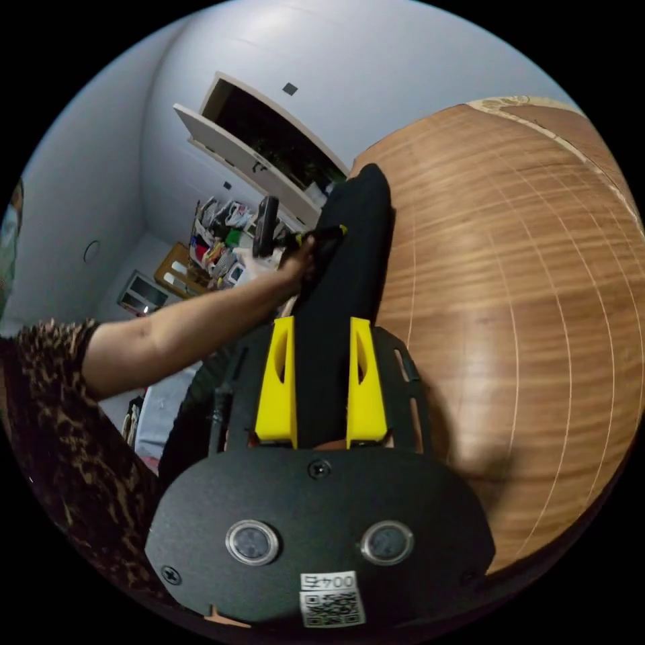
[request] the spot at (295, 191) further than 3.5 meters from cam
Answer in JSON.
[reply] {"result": false}
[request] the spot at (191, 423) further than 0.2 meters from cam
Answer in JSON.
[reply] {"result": true}
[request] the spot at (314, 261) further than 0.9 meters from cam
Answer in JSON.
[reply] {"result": false}
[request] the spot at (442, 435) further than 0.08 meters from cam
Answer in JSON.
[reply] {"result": true}
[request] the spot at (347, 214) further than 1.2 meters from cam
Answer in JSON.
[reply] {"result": false}
